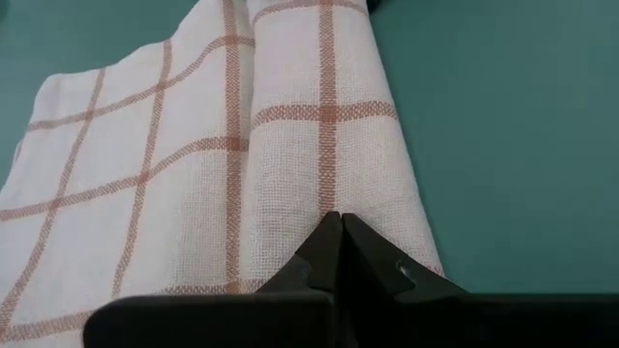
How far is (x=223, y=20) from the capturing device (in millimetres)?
156

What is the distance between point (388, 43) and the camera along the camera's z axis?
135 millimetres

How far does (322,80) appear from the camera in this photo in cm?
12.4

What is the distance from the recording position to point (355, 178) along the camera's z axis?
11.1cm

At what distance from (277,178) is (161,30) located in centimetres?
14.2

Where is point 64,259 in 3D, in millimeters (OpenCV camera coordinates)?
(-122, 41, 153)

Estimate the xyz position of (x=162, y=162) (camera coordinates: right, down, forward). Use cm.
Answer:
(-7.1, -0.7, 14.8)

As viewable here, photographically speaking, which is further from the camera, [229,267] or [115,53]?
[115,53]

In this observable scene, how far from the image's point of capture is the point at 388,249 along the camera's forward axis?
78 mm

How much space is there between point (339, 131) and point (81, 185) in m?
0.14

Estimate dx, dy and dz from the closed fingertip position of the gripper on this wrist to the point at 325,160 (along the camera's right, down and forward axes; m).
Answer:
(-0.005, -0.025, 0.005)

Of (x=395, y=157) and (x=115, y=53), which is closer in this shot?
(x=395, y=157)

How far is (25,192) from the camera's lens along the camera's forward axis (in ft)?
0.57

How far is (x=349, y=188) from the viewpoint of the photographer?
11.1 cm

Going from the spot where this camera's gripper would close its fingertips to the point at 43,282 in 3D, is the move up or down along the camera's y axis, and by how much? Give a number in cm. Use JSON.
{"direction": "down", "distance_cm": 3.2}

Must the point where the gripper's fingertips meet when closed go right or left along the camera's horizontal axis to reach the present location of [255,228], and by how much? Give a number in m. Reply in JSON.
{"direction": "left", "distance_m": 0.030}

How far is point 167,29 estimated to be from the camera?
188 millimetres

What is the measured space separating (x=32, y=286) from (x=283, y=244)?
0.450 feet

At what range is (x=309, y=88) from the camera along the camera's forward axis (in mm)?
124

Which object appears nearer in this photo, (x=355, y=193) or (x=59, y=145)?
(x=355, y=193)

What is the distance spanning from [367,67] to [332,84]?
0.052 ft

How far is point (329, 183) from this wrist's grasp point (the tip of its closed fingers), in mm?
18

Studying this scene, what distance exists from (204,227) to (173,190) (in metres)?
0.03

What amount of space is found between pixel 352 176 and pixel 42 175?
180mm

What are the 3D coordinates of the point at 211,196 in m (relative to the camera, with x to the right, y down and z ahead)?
(-0.042, 0.008, 0.130)
